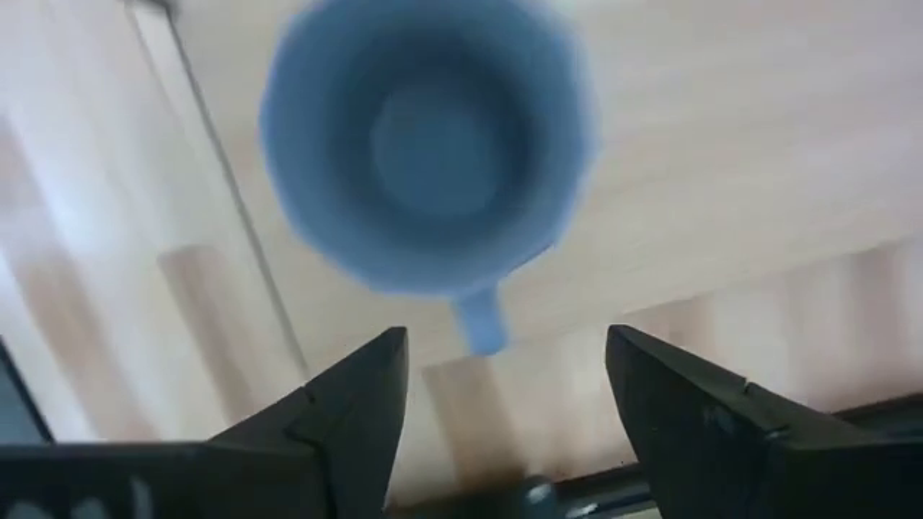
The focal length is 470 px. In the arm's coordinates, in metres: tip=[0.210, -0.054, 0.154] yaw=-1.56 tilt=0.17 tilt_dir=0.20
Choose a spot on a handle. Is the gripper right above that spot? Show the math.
Handle: pixel (479, 316)
Where the gripper would land: (500, 299)
Error right in the picture: about -0.006 m
Error up in the picture: about -0.005 m
Picture right, in the arm's axes = (cos(yaw), sin(yaw)) = (cos(-1.56), sin(-1.56)) = (0.011, -1.000)
Picture up, in the arm's axes = (-sin(yaw), cos(yaw)) = (1.000, 0.011)
Move = error right * picture right + error up * picture up = -0.006 * (0.011, -1.000) + (-0.005) * (1.000, 0.011) = (-0.005, 0.006) m
Goal = tip + move = (0.210, -0.054) + (-0.005, 0.006) = (0.205, -0.048) m
Distance to move = sqrt((-0.005)^2 + 0.006^2) = 0.008 m
Lined up (within 0.02 m)? 0.008 < 0.02, so yes
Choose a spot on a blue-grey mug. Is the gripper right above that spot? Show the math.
Blue-grey mug: pixel (424, 136)
Where the gripper would land: (500, 299)
Error right in the picture: about -0.031 m
Error up in the picture: about 0.055 m
Picture right, in the arm's axes = (cos(yaw), sin(yaw)) = (cos(-1.56), sin(-1.56)) = (0.011, -1.000)
Picture up, in the arm's axes = (-sin(yaw), cos(yaw)) = (1.000, 0.011)
Move = error right * picture right + error up * picture up = -0.031 * (0.011, -1.000) + 0.055 * (1.000, 0.011) = (0.055, 0.032) m
Goal = tip + move = (0.210, -0.054) + (0.055, 0.032) = (0.265, -0.022) m
Distance to move = sqrt(0.055^2 + 0.032^2) = 0.064 m
Lined up (within 0.02 m)? 0.064 >= 0.02, so no
